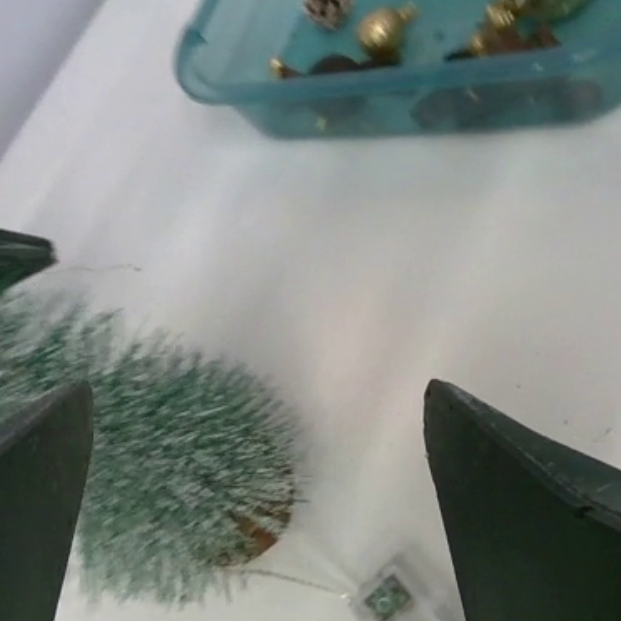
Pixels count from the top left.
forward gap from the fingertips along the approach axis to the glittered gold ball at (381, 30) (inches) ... 16.2
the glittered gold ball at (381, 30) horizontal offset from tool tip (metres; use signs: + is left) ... -0.094
